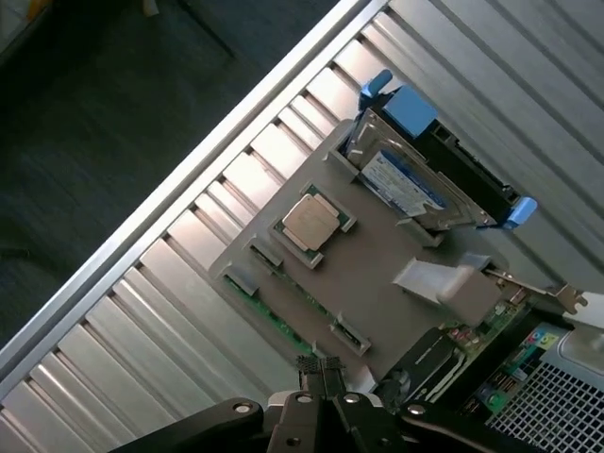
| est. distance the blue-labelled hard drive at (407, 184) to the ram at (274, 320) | 17 cm |
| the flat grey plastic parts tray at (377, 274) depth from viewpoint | 36 cm |
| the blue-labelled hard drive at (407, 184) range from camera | 27 cm |
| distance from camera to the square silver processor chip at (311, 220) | 35 cm |
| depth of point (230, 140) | 38 cm |
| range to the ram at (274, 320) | 34 cm |
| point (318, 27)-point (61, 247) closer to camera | point (318, 27) |
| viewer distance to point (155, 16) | 126 cm |
